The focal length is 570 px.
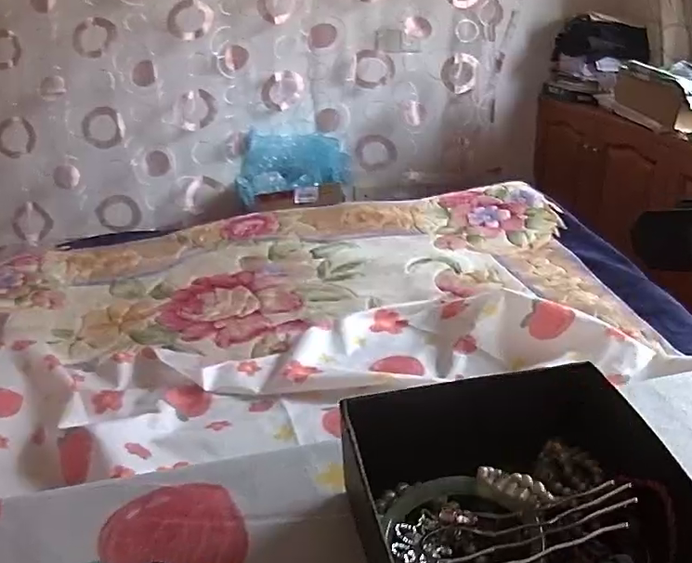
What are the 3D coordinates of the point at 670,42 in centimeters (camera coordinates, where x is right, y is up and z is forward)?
(112.6, 94.6, 172.3)

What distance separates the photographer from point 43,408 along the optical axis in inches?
29.26

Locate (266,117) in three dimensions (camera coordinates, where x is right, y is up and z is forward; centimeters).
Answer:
(-28.5, 59.2, 197.5)

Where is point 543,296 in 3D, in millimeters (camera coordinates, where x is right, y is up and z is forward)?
(372, -20, 1040)

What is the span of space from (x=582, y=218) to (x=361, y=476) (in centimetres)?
201.9

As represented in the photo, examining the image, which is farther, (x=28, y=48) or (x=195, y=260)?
(x=28, y=48)

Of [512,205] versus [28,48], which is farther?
[28,48]

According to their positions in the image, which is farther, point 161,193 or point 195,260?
point 161,193

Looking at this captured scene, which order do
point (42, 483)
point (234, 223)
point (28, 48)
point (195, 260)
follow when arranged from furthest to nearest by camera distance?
point (28, 48)
point (234, 223)
point (195, 260)
point (42, 483)

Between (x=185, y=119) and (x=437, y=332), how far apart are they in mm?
1372

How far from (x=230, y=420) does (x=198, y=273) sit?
1.691 feet

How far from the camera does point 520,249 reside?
1225 mm

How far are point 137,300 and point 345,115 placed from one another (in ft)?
3.931

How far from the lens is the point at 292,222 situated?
134.8cm

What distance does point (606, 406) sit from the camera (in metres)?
0.245

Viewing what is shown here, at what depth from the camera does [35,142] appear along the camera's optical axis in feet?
5.729

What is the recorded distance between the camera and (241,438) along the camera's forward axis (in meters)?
0.689

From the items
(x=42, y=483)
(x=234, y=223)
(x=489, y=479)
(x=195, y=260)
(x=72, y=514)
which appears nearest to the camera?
(x=489, y=479)

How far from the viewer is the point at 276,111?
6.477 ft

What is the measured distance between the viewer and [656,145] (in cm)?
157.1

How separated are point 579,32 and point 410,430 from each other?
212.3 cm

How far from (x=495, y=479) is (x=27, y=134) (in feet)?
6.555

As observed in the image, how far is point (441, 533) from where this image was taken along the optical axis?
8.51 inches
